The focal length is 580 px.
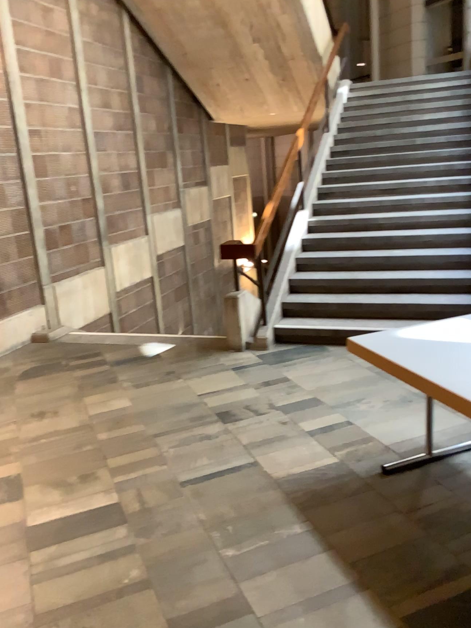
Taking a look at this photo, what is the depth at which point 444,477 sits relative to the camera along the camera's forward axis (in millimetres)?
2905

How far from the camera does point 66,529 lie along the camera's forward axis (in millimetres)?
2741

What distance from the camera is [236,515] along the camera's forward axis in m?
2.74

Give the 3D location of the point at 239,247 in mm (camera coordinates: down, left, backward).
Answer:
(-573, -33, -4970)

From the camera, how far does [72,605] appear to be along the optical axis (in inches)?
89.4

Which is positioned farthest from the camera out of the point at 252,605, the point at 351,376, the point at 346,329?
the point at 346,329

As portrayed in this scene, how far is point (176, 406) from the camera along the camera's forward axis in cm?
401

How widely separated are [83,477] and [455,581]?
1.93 metres

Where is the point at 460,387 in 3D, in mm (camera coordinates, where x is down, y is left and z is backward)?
(282, -868, -2220)

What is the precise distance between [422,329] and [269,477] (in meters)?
1.10

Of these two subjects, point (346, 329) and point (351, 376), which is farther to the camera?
point (346, 329)

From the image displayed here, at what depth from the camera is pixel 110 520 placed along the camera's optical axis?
9.09 ft

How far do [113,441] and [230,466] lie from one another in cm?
82

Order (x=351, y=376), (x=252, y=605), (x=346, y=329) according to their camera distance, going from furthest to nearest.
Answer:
(x=346, y=329)
(x=351, y=376)
(x=252, y=605)

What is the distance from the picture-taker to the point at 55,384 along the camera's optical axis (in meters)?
4.55

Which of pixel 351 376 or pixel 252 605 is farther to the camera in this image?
pixel 351 376

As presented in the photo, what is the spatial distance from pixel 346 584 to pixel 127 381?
8.67 feet

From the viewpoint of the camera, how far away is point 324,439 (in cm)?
340

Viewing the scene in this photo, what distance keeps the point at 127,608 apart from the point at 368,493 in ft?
4.04

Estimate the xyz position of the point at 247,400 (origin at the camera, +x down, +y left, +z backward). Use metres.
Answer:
(0.60, -0.08, -4.01)

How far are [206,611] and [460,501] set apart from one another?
1.29 metres

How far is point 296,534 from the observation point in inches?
101
